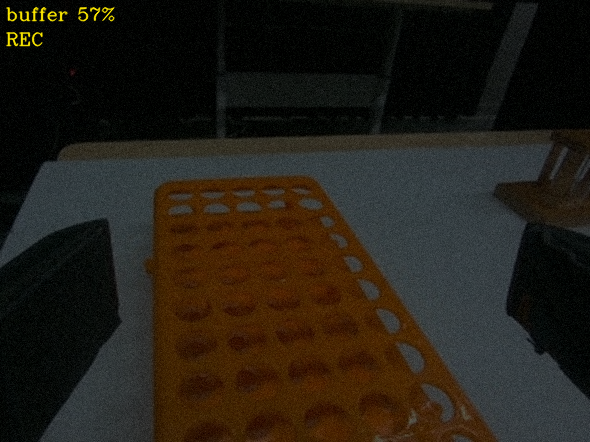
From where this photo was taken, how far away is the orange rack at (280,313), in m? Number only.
0.196

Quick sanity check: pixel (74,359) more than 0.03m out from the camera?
Yes.

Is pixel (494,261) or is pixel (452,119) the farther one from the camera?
pixel (452,119)

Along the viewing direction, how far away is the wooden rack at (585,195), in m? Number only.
0.401

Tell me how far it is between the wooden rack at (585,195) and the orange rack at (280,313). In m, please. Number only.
0.360

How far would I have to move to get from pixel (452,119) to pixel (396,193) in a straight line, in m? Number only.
2.496

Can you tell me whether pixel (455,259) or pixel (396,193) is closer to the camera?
pixel (455,259)

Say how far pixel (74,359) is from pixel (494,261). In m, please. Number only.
0.335

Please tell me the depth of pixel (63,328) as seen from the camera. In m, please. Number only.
0.069

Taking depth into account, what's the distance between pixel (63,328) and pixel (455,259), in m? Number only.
0.315

